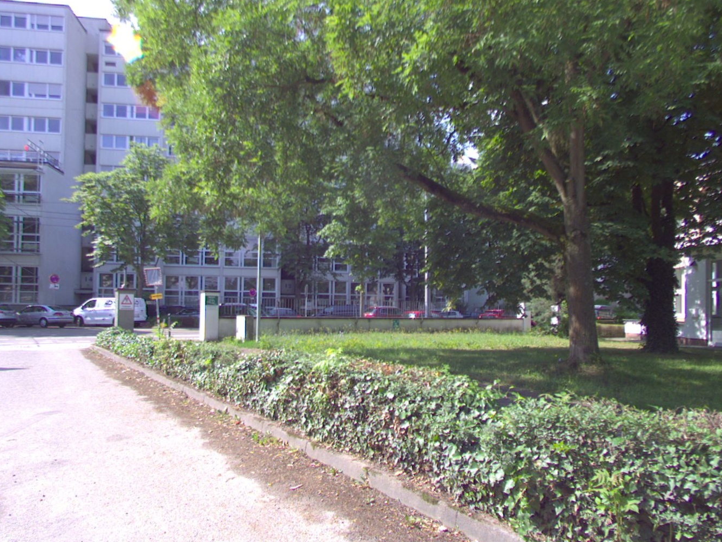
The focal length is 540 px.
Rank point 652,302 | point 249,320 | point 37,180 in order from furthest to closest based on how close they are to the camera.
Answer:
point 37,180, point 249,320, point 652,302

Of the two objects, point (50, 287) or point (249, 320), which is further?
point (50, 287)

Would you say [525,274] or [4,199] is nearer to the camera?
[525,274]

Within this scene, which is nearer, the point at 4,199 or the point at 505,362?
the point at 505,362

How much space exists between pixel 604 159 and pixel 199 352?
7.89 m

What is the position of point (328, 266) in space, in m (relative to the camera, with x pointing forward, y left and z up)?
(56.13, 3.46, 0.48)

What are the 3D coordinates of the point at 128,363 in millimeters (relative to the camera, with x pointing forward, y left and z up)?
(12038, 5326, -2066)

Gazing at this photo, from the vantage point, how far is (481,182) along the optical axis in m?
11.8

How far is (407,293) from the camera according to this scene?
62.7 meters

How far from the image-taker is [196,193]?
374 inches

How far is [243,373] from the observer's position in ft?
23.6

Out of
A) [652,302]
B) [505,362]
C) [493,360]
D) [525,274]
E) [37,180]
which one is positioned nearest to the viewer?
[505,362]

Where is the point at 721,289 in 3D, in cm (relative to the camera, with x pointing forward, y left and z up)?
(2110, -1363, -70)

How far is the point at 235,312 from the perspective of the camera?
776 inches

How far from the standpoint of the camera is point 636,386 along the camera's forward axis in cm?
806

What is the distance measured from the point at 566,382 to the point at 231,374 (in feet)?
16.4

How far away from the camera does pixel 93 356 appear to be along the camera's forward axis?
13.6 meters

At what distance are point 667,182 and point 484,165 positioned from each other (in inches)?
441

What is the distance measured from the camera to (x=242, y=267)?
5052cm

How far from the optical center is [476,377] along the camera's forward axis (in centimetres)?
924

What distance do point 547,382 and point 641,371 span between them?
6.13ft

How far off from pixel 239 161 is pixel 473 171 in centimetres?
622

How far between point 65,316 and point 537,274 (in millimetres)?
29713
